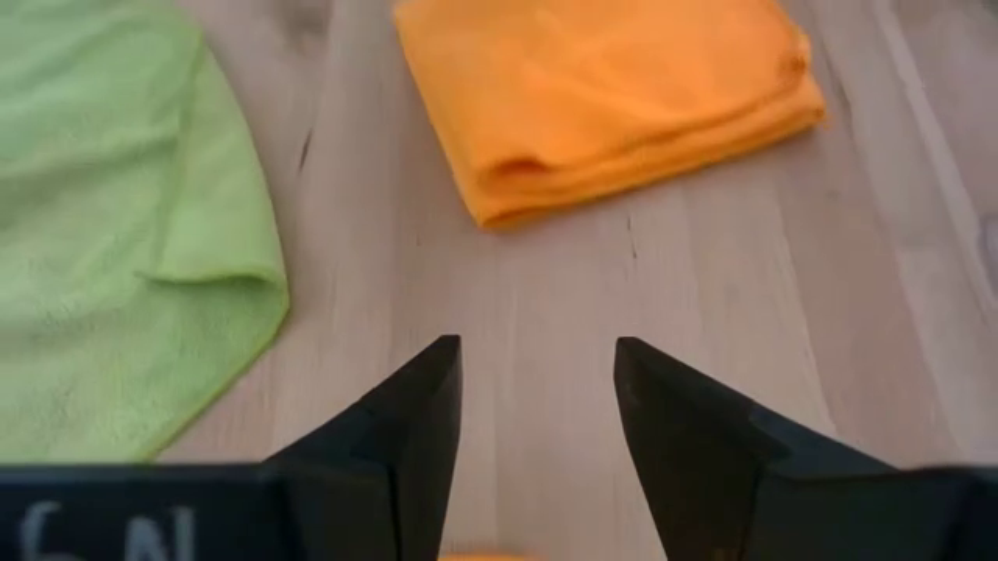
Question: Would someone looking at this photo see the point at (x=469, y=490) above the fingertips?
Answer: No.

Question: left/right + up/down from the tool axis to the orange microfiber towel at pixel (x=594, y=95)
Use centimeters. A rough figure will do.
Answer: 4 centimetres to the right / 5 centimetres up.

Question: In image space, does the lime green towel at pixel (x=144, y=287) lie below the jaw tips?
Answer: No.

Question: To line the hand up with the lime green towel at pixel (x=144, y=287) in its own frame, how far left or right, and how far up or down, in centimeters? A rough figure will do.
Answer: 17 centimetres to the left / 3 centimetres down.

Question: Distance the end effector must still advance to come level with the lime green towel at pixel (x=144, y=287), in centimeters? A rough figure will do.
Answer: 12 centimetres.

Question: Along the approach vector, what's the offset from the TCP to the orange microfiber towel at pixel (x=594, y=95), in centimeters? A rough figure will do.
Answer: 18 centimetres.

